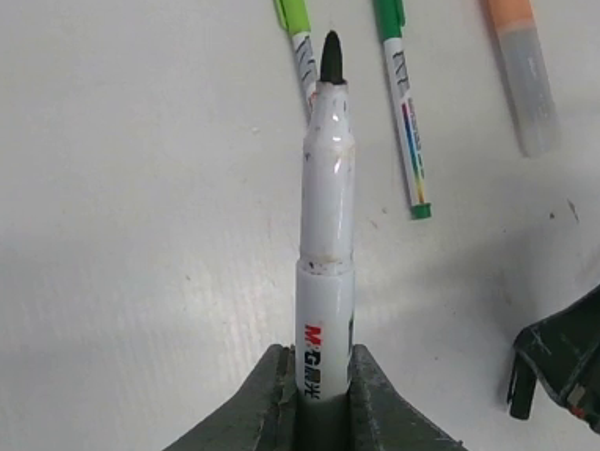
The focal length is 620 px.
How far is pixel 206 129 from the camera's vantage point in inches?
12.51

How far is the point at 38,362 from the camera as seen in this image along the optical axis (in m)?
0.28

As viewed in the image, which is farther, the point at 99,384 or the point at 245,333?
the point at 245,333

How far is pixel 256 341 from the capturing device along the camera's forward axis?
1.014 feet

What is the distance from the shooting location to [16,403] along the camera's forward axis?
0.904ft

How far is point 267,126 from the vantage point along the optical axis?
0.33 meters

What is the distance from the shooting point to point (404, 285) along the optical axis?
0.34 meters

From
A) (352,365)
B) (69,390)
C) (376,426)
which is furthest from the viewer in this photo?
(69,390)

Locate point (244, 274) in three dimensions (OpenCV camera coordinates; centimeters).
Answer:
(-2.8, 2.5, 31.3)

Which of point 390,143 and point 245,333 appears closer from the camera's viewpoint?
point 245,333

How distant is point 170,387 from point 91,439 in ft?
0.14

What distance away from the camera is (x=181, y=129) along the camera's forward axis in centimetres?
31.4

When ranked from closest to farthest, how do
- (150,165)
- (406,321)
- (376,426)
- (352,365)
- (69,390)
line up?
1. (376,426)
2. (352,365)
3. (69,390)
4. (150,165)
5. (406,321)

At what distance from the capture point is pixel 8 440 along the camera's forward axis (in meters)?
0.27

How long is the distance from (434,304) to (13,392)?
0.22 metres

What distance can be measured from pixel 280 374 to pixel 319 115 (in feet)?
0.17

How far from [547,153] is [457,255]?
8.9 centimetres

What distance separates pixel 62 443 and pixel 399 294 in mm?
184

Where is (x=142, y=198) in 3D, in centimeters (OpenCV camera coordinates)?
(-7.6, -1.2, 30.4)

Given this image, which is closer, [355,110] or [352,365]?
[352,365]

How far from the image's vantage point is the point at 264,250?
1.041 feet

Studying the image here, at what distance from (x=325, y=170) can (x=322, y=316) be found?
25 millimetres

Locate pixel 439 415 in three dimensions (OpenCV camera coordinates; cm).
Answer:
(7.7, 10.5, 33.1)
